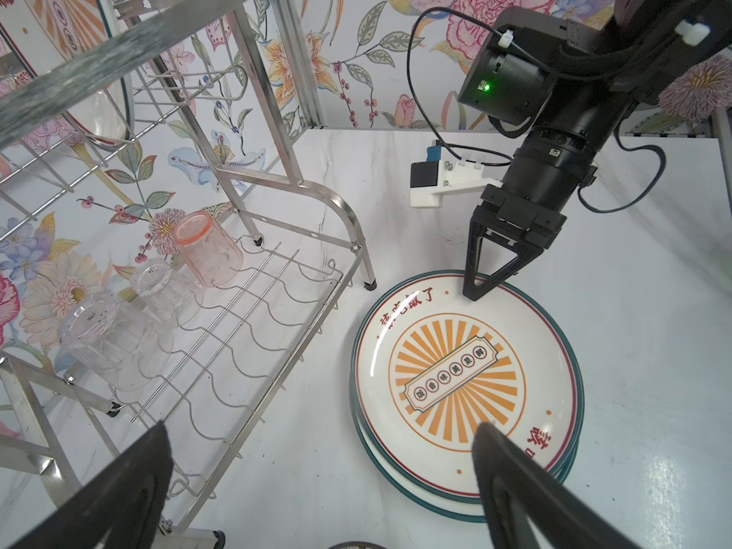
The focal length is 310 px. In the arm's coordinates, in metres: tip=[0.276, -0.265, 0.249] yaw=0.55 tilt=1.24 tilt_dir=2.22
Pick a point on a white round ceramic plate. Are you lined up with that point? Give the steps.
White round ceramic plate: at (456, 363)
Where the gripper would land if lowered straight down: (396, 529)
Offset right in the picture ≈ 0.086 m
Offset up in the picture ≈ 0.122 m
Picture right, in the arm's axes = (cos(yaw), sin(yaw)) = (cos(0.55), sin(0.55)) = (0.853, 0.523)
Picture up, in the arm's axes = (-sin(yaw), cos(yaw)) = (-0.523, 0.853)
Move = offset right × picture right + offset up × picture up = 0.086 × (0.853, 0.523) + 0.122 × (-0.523, 0.853) = (0.010, 0.149) m
Goal = tip + move = (0.276, -0.265) + (0.010, 0.149) = (0.286, -0.116) m
Length of the move = √(0.010² + 0.149²) = 0.149 m
Lined up (within 0.02 m)? 0.149 ≥ 0.02, so no
